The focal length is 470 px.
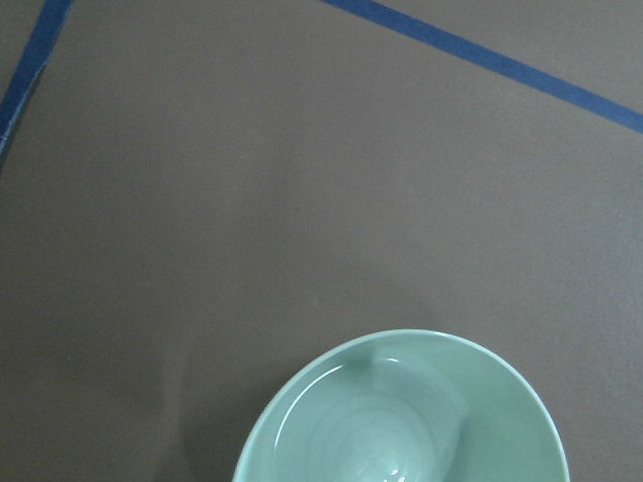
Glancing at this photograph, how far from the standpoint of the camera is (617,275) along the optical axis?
23.1cm

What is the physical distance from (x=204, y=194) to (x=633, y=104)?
21.7 cm

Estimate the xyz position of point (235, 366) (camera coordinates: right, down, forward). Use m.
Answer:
(-0.036, 0.053, 0.198)

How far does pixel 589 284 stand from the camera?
22.6 cm

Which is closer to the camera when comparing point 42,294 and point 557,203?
point 42,294

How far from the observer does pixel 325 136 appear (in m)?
0.210

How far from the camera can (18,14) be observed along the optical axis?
191 mm

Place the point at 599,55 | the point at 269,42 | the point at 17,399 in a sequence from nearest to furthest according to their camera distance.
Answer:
the point at 17,399 < the point at 269,42 < the point at 599,55

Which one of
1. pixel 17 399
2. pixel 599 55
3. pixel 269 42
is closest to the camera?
pixel 17 399

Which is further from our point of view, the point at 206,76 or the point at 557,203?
the point at 557,203

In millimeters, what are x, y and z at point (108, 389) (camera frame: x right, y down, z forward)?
(-86, 60, 189)

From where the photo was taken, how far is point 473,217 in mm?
219

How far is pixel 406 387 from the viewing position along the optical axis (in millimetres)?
207

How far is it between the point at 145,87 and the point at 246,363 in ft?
0.404

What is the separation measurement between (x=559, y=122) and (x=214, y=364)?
198mm

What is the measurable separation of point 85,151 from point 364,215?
119 millimetres

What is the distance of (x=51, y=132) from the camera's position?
0.189 metres

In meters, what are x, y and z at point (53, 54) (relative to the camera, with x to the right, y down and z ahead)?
(-0.110, -0.077, 0.192)

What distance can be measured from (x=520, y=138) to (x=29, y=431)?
0.247 meters

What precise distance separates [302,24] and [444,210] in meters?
0.105

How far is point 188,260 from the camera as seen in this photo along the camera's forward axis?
19.5cm

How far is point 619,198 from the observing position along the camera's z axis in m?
0.234

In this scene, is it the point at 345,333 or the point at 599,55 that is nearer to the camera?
the point at 345,333
